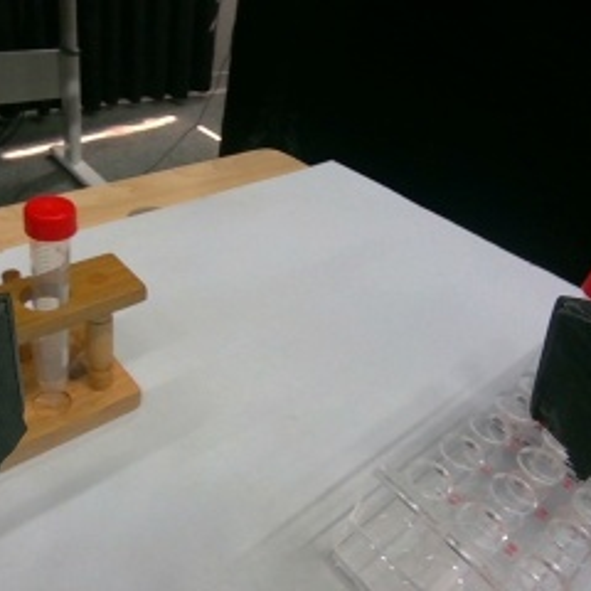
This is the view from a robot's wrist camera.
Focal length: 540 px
Pulling the red cap seen at (50, 215) to centre it in the picture: is the trailing edge its left or right side? Left
Is more or less of the red cap seen at (50, 215) found on the photo's left half than on its right half? More
